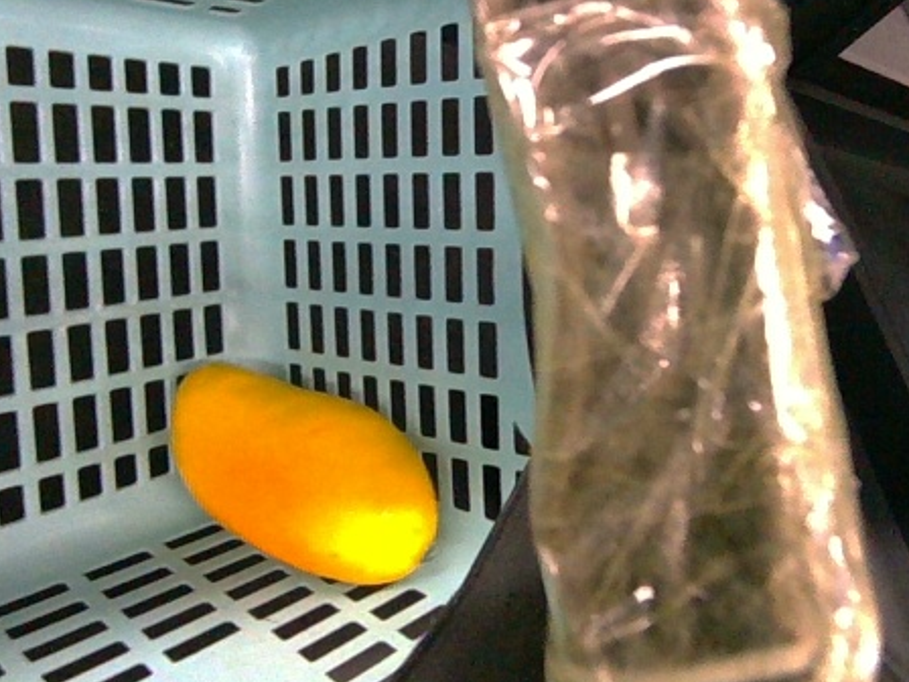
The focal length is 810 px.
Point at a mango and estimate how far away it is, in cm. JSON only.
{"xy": [303, 475], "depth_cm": 26.3}
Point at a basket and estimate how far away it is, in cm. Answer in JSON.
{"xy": [70, 161], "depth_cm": 28.5}
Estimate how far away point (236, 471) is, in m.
0.27
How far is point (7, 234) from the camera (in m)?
0.27
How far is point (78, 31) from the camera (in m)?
0.28
